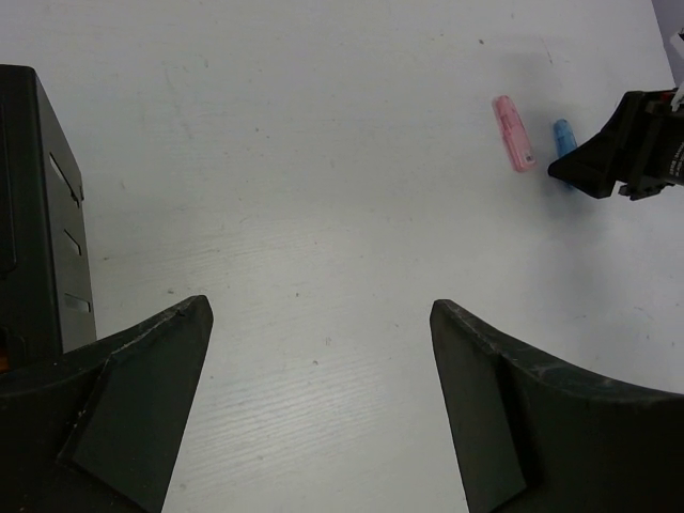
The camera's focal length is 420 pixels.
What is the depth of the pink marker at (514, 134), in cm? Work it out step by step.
True span ≈ 8.6 cm
Edges: (501, 96), (526, 170)
Span in pixels = √((526 − 501)² + (170 − 96)²) = 78 px
Distance = focal length × true span ÷ span in pixels = 420 × 8.6 ÷ 78 = 46.3 cm
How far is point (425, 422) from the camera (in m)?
0.366
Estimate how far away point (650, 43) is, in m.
0.615
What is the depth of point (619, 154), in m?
0.403
